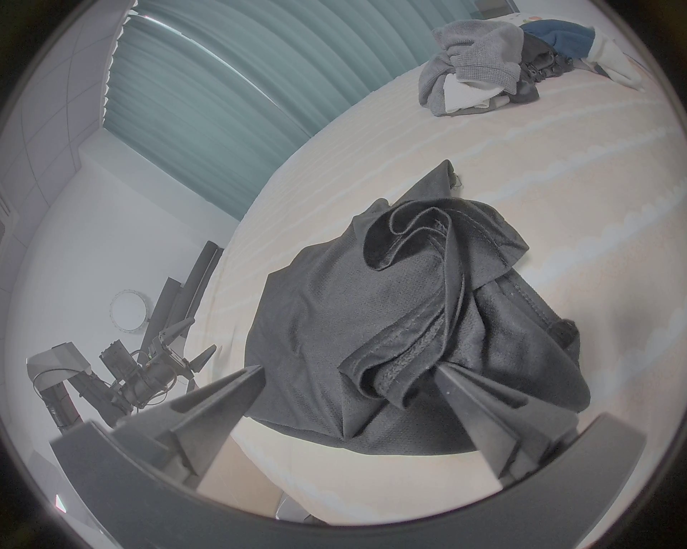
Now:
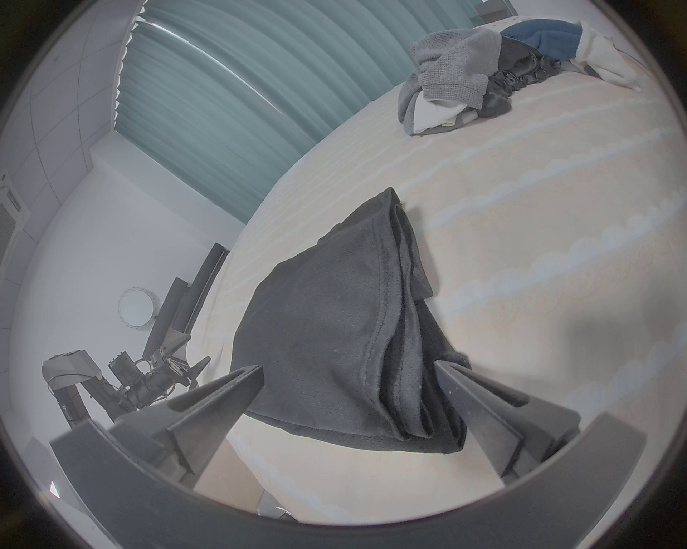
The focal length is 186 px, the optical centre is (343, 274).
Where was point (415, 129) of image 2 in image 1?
[447, 108]
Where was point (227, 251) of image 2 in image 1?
[220, 249]
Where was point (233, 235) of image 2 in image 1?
[227, 231]
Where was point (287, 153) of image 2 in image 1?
[283, 147]
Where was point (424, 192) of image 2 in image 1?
[478, 165]
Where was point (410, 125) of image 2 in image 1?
[439, 105]
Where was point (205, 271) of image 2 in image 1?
[199, 270]
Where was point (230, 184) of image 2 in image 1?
[223, 180]
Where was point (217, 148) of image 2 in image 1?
[210, 143]
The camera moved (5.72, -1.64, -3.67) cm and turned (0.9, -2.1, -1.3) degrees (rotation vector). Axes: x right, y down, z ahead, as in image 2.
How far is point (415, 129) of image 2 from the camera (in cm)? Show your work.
Same point in image 1: (447, 108)
Lens distortion: too large to triangulate
Depth by eye: about 23.0 cm
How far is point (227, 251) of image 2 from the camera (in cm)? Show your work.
Same point in image 1: (220, 249)
Lens distortion: too large to triangulate
Depth by eye: about 223.9 cm
